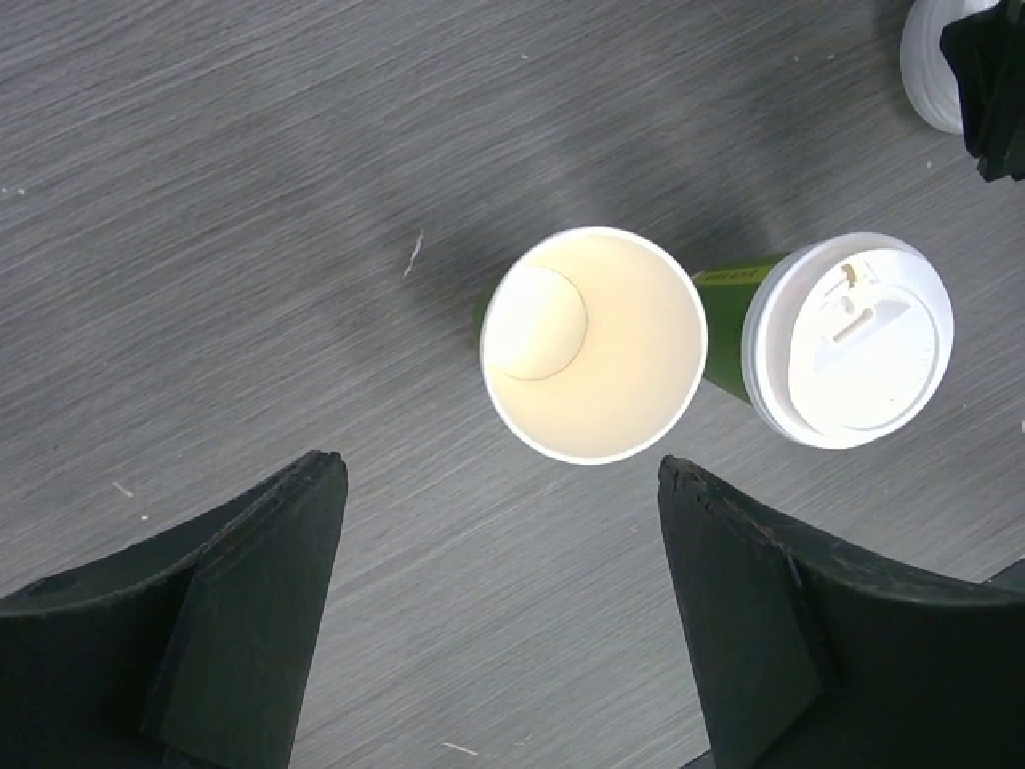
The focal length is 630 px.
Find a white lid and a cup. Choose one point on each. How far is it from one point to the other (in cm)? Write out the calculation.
White lid: at (873, 329), depth ~ 24.7 cm
Cup: at (830, 335), depth ~ 24.3 cm
Gap in the image plane ~ 2.0 cm
Depth gap = 24.7 - 24.3 = 0.4 cm
Distance = sqrt(gap in the image plane**2 + depth gap**2) = sqrt(2.0**2 + 0.4**2) = 2.0 cm
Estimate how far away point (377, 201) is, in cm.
31.1
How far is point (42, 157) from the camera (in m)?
0.278
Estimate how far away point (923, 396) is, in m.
0.257
